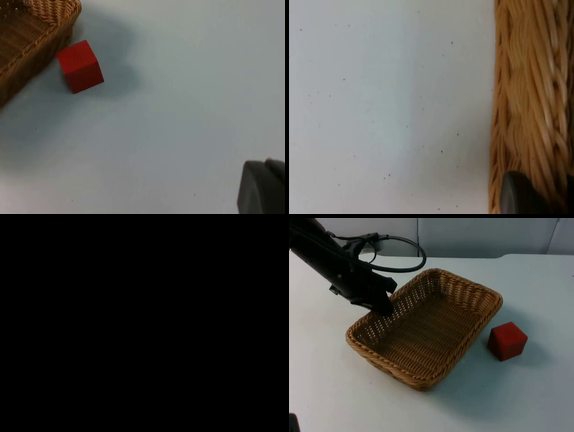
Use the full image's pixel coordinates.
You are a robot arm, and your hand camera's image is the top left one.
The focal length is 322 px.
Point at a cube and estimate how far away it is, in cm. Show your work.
Location: (80, 65)
Endpoints: (71, 45), (88, 88)
Apparent span = sqrt((88 - 71)**2 + (88 - 45)**2) = 46 px
Real span ~ 6.7 cm
Depth = focal length * real span / apparent span = 322 * 6.7 / 46 = 46.9 cm
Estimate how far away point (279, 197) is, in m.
0.09
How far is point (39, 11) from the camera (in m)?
0.57
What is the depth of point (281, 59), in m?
0.48
